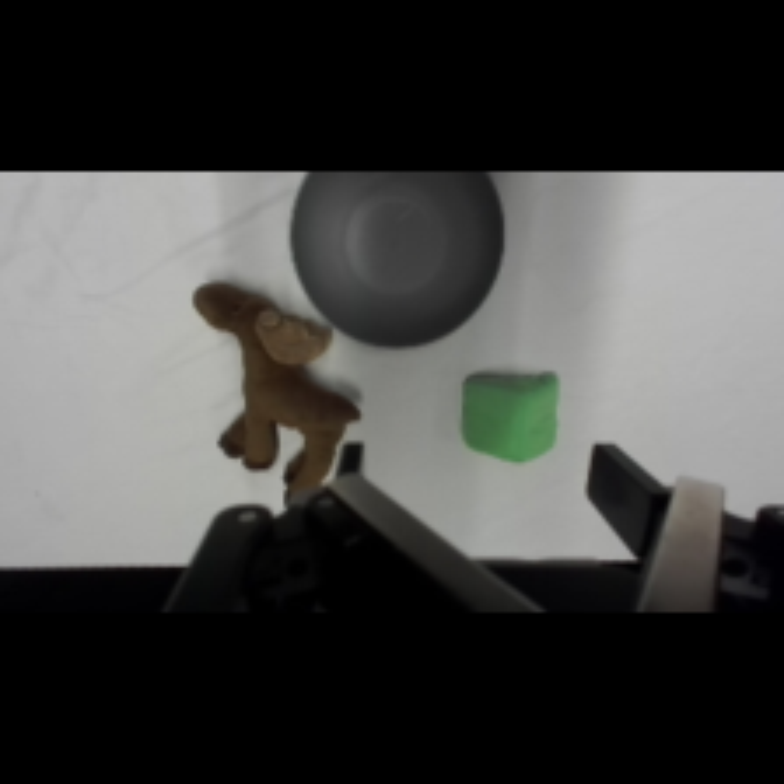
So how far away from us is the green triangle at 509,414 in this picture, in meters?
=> 0.421
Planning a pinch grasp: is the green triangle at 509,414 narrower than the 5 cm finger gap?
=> No
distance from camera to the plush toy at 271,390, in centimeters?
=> 39.2
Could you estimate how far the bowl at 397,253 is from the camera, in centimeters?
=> 39.1
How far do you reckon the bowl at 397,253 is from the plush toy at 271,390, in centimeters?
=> 17.2
